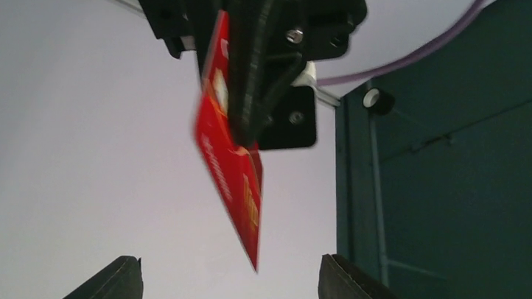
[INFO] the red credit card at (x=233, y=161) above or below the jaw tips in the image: above
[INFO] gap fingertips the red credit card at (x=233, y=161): 3.4 centimeters
